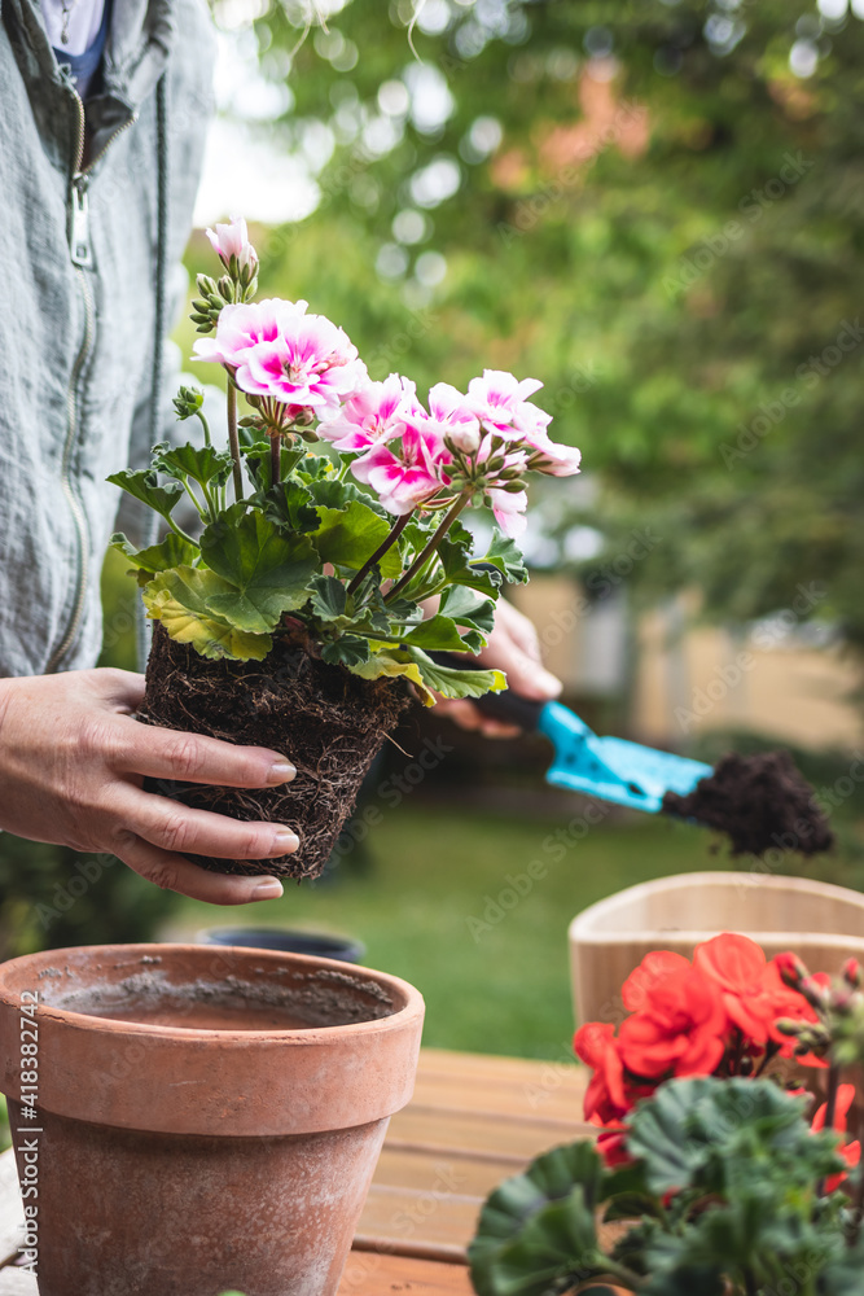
the green leaf near column 724, row 1134 actual length (cm):
8.2
true width of the geranium plant near column 323, row 542 (cm):
27.7
deeper object, the jacket zipper near column 71, row 398 vs the geranium plant near column 323, row 542:
jacket zipper
